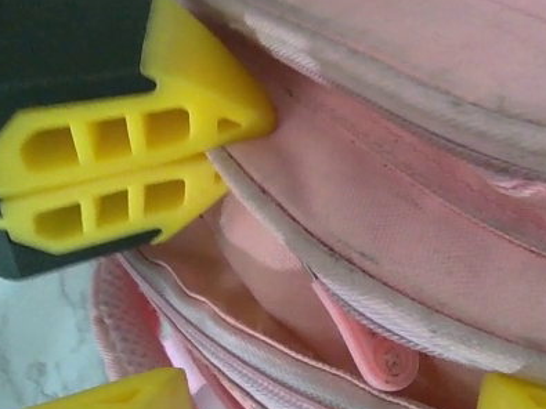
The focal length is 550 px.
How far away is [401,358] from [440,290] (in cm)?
2.0

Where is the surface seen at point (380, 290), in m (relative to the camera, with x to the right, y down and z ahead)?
(0.019, 0.015, 0.094)

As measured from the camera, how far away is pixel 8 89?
0.329 ft

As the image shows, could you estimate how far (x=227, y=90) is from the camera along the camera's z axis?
12.3cm

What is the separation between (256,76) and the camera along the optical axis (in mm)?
142

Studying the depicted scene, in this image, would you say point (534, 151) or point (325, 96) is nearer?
point (534, 151)

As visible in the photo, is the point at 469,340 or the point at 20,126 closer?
the point at 469,340

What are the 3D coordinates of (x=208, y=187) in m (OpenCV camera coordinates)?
(-0.016, -0.004, 0.138)

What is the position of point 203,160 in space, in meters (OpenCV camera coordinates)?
(-0.016, -0.010, 0.133)

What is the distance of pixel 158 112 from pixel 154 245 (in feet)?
0.14

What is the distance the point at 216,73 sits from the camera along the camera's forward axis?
0.12 m

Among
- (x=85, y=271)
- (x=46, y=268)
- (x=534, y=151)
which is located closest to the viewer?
(x=534, y=151)

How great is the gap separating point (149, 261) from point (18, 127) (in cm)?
5.4

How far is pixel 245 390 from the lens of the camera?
12.8cm

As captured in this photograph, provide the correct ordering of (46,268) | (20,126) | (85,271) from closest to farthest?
1. (20,126)
2. (46,268)
3. (85,271)

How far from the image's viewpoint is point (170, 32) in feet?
0.40

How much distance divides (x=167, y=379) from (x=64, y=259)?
2.29 inches

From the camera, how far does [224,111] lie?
12.2 cm

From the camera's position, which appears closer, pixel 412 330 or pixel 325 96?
pixel 412 330

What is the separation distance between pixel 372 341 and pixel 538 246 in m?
0.04

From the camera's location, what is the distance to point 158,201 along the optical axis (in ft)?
0.45

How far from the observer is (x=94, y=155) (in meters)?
0.12
